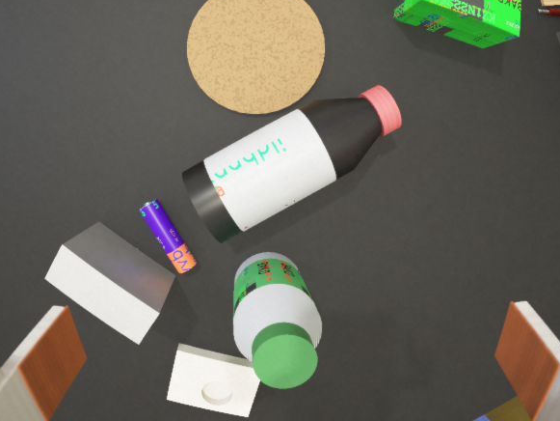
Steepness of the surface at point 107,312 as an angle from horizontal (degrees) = 0
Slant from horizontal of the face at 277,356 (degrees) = 0
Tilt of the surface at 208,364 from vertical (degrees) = 89
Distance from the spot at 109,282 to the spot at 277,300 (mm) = 91
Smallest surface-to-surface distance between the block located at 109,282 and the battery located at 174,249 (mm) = 6
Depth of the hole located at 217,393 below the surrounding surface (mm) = 8
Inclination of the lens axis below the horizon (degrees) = 78
